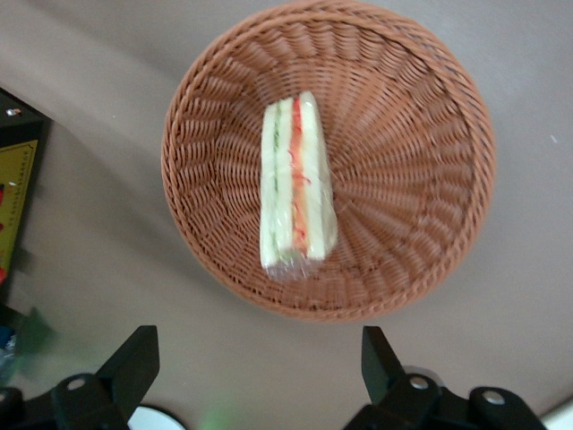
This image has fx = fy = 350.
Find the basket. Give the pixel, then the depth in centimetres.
(429, 180), 33.0 centimetres
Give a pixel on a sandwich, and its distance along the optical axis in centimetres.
(295, 184), 27.3 centimetres
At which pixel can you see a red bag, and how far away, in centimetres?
This image doesn't seem to have a red bag in it.
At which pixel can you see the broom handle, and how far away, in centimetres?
I can't tell, because I don't see any broom handle.
